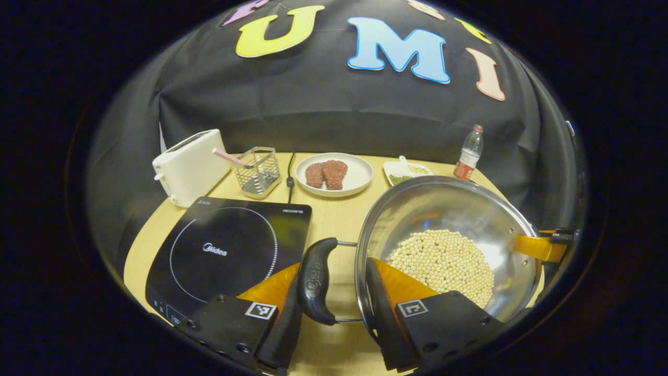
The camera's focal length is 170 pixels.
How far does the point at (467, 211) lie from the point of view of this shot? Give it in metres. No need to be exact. Close to 0.21 metres.
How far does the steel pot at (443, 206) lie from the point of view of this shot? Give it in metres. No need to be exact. Close to 0.22 metres.
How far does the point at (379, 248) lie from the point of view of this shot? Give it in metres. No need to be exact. Close to 0.18 metres.
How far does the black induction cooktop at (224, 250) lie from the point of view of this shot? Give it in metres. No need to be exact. Close to 0.19 metres.
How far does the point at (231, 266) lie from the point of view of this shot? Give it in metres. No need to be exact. Close to 0.17 metres.
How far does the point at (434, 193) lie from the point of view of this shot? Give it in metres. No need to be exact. Close to 0.21 metres.
